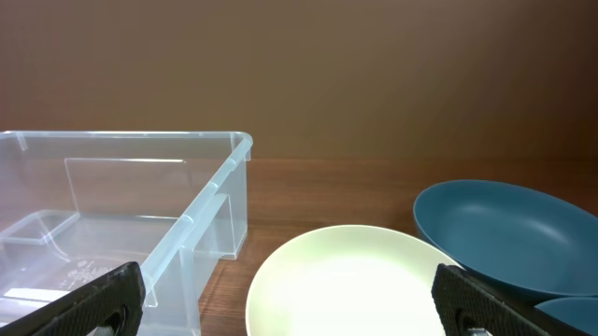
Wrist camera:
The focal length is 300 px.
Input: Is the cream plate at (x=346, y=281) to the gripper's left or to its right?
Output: Pretty sure it's right.
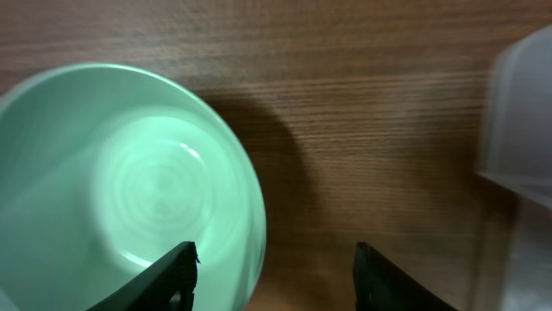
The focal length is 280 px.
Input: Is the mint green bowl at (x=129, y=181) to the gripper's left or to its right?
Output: Pretty sure it's left.
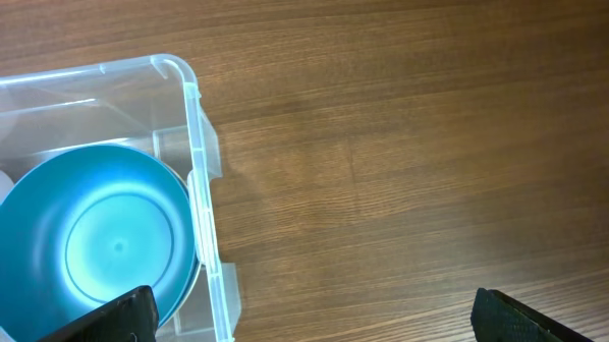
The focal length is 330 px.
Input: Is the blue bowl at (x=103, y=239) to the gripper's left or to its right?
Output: Pretty sure it's left.
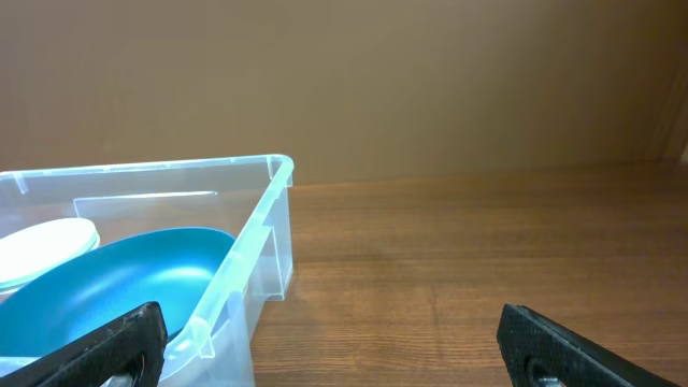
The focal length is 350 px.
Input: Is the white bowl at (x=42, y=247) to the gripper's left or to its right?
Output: Pretty sure it's left.
